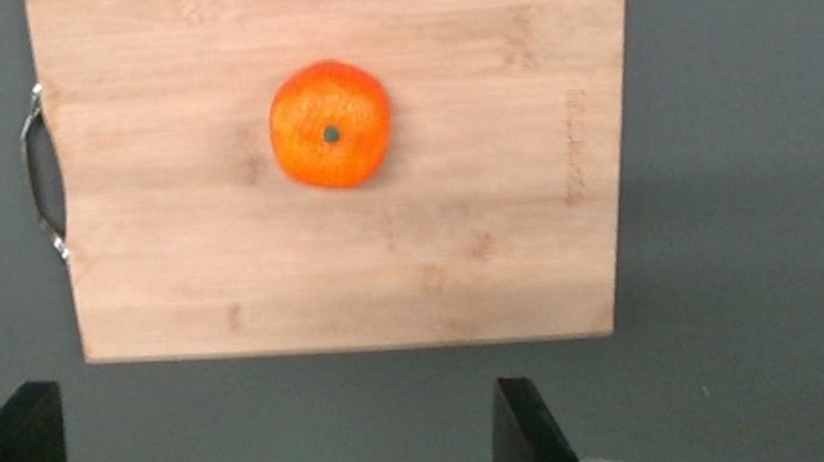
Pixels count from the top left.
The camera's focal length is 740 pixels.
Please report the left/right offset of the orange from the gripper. 1.2 cm to the right
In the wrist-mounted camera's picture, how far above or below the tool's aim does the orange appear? 6.5 cm up
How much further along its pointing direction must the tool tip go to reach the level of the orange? 20.9 cm
